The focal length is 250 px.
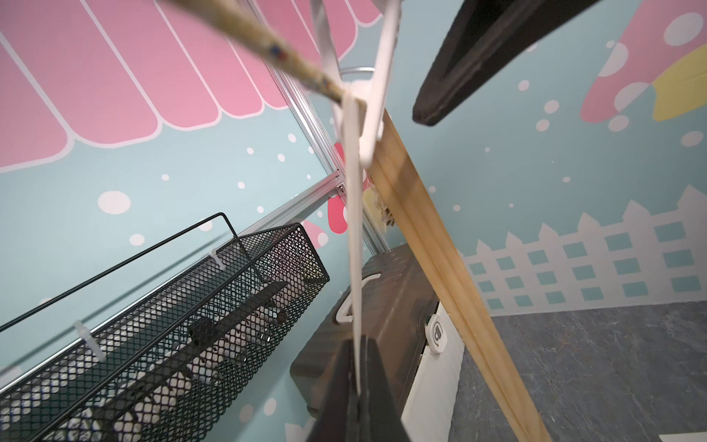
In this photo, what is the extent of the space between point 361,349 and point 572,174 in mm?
502

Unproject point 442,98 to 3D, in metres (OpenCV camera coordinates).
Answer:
(0.027, -0.035, 0.079)

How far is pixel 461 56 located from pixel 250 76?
58.7cm

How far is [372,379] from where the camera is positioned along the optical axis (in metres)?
0.072

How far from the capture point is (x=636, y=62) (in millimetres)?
334

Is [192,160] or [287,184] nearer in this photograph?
[192,160]

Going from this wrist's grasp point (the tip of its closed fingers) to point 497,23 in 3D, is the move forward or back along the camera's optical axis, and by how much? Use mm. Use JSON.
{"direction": "back", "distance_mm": 24}

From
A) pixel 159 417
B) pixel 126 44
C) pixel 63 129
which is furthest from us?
pixel 126 44

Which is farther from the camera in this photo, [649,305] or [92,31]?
[649,305]

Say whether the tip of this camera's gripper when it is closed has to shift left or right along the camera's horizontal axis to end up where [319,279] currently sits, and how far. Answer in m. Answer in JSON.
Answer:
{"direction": "left", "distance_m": 0.049}

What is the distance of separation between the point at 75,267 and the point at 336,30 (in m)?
0.541

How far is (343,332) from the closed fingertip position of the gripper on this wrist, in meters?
0.335

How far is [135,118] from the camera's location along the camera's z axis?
1.213 feet

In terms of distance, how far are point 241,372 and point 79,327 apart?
168 mm

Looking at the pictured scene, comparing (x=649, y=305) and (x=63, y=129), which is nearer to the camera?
(x=63, y=129)

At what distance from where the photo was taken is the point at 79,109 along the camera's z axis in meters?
0.327

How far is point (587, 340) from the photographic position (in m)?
0.412

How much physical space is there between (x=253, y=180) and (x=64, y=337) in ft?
1.006

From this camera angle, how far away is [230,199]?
1.441 feet

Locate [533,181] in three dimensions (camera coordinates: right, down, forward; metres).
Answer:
(0.319, -0.055, 0.448)

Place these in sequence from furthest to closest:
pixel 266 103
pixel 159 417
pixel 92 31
1. pixel 266 103
2. pixel 92 31
3. pixel 159 417

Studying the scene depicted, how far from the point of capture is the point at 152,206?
35.5 centimetres

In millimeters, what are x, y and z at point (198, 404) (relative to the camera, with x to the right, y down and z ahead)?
(-124, 139, 192)

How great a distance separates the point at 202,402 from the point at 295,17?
63.2 cm

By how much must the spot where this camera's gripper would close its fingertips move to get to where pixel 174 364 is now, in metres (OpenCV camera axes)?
(-0.165, 0.076, 0.127)

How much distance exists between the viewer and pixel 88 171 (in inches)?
12.48

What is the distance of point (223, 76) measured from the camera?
500 millimetres
